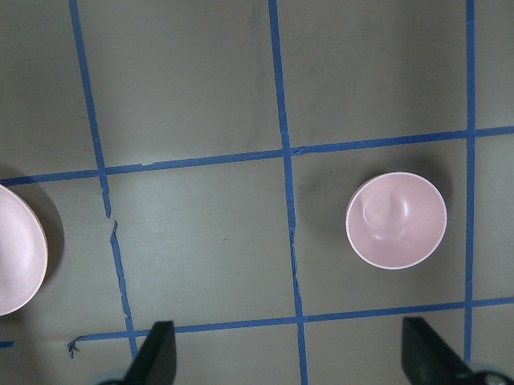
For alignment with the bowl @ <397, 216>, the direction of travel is right.
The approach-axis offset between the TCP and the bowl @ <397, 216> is 33.3 centimeters.
